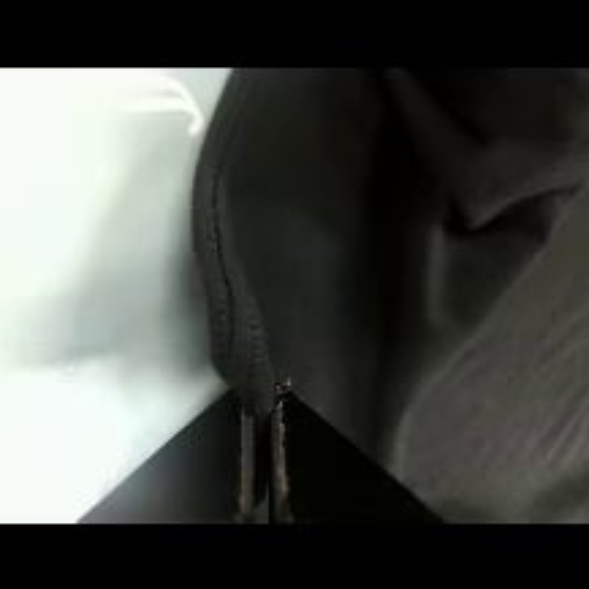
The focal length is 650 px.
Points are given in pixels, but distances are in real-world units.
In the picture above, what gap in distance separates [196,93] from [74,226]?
0.04 metres

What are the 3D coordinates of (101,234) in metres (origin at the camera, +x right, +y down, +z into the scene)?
(-0.043, -0.013, 0.143)

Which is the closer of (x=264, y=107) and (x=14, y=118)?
(x=14, y=118)

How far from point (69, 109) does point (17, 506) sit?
9.8cm

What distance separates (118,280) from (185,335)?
0.090ft

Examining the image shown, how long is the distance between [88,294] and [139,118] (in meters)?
0.04

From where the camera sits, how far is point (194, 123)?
0.14m

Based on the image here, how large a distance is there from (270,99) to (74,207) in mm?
57

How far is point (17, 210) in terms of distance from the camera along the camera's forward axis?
0.13 metres

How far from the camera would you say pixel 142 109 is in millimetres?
136

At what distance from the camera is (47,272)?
0.14 meters

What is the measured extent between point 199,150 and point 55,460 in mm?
85

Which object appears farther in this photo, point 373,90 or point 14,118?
point 373,90

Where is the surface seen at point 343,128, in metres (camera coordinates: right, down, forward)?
(0.013, -0.045, 0.178)

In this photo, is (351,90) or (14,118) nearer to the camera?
(14,118)

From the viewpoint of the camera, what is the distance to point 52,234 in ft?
0.45

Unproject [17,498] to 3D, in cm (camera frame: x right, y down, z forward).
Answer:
(-6.9, 5.1, 15.9)

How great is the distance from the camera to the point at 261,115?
6.42 inches

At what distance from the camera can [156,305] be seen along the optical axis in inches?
6.30

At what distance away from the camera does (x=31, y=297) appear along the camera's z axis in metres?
0.14

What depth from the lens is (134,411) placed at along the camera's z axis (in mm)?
170
